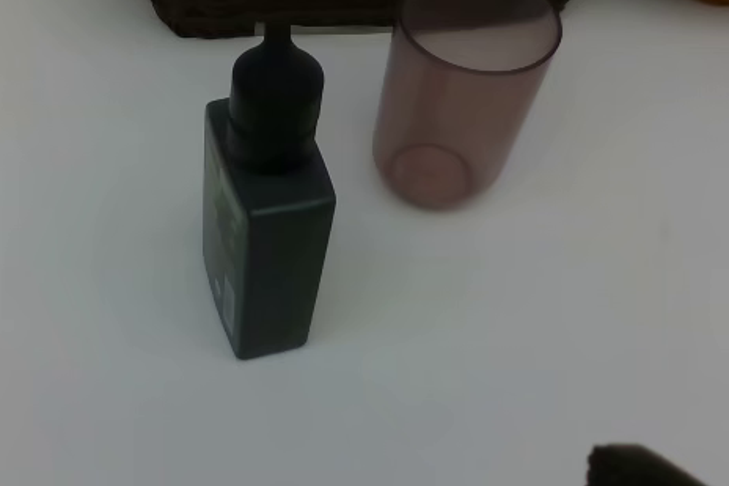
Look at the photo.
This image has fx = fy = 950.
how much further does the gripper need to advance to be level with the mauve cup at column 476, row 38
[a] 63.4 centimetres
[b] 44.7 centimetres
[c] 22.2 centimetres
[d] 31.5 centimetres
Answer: d
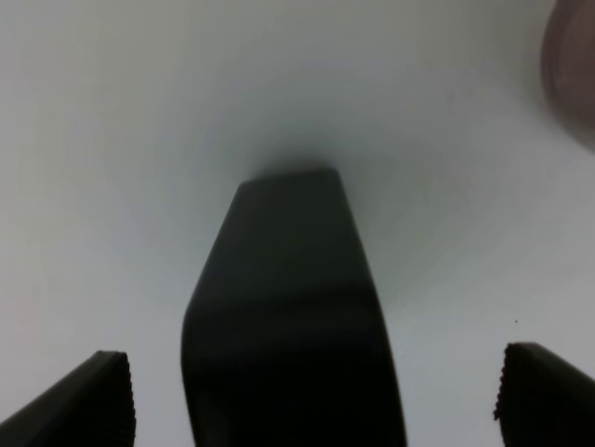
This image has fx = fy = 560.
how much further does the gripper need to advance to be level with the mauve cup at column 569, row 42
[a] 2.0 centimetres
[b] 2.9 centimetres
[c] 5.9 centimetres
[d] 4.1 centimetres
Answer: c
